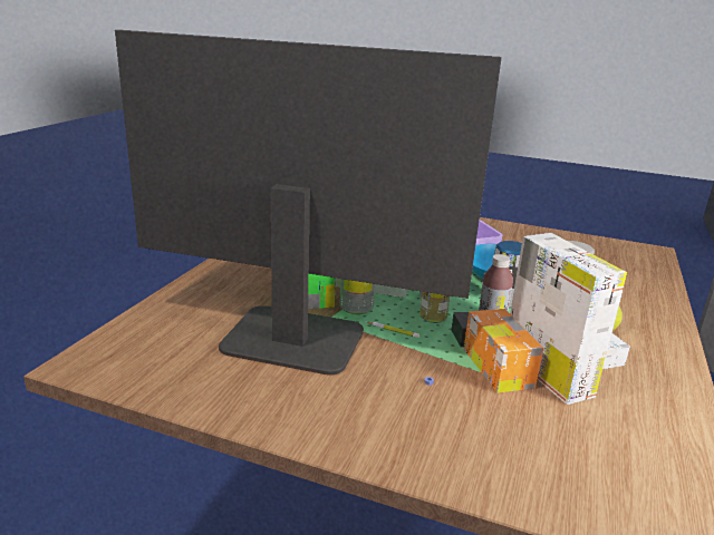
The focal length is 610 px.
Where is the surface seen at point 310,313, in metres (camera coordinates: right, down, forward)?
(-0.086, 0.086, 1.130)

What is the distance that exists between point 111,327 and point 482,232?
2.878 feet

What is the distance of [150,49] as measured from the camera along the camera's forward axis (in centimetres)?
91.6

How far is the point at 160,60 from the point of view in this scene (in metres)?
0.919

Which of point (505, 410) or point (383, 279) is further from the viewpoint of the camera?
point (383, 279)

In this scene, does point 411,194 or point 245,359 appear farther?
point 245,359

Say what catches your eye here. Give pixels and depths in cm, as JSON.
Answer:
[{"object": "box", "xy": [567, 312], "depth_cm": 90.0}, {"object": "monitor", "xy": [308, 171], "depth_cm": 92.7}, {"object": "bottle", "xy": [497, 284], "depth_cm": 110.0}]

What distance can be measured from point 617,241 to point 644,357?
593 millimetres

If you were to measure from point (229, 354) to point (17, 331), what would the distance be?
70.05 inches

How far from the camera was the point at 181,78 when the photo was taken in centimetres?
92.1

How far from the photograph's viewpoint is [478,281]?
4.323 ft

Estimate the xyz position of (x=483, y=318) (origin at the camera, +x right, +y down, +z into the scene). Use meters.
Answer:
(0.210, 0.084, 1.007)

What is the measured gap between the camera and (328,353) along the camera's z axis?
1008 mm

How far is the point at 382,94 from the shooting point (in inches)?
33.60

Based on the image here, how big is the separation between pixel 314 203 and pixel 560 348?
437mm

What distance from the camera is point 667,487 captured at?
0.777m

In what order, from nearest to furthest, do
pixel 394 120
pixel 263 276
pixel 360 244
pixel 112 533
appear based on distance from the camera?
pixel 394 120 < pixel 360 244 < pixel 263 276 < pixel 112 533

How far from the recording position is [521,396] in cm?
94.2
